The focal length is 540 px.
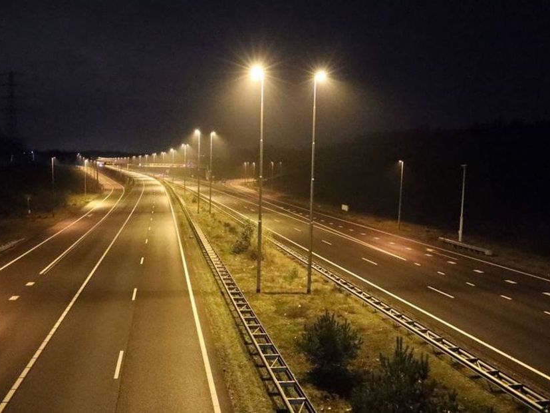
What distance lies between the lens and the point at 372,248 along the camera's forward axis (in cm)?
4363

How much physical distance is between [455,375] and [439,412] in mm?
5459

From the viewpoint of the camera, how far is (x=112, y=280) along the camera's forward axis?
2795 cm

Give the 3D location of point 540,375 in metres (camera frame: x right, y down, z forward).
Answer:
(8.12, 5.17, 17.10)

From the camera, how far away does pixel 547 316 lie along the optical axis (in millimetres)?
24469

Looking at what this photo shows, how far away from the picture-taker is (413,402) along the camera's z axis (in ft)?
38.2

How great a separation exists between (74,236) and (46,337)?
29.0 metres

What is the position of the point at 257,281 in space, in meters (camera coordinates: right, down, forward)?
(-0.89, 3.66, 26.31)

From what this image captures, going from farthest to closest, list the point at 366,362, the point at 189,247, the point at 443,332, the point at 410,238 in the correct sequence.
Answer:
the point at 410,238 → the point at 189,247 → the point at 443,332 → the point at 366,362

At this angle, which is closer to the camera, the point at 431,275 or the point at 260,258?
the point at 260,258

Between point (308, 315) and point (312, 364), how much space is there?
578 cm

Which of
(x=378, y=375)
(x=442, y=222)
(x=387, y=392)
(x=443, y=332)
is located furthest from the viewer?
(x=442, y=222)

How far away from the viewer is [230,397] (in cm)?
1363

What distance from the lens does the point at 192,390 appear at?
14.0m

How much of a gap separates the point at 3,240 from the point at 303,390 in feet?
124

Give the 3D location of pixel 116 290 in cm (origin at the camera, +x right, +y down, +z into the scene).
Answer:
(-766, 405, 2565)

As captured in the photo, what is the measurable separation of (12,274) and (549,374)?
25641 millimetres

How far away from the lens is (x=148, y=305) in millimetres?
22820

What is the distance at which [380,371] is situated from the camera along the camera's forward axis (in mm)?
14707

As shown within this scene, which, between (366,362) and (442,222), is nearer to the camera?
(366,362)

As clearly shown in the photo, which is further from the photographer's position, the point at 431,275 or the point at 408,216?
the point at 408,216

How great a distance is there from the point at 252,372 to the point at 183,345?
3.24 meters

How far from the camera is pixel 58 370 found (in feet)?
49.2
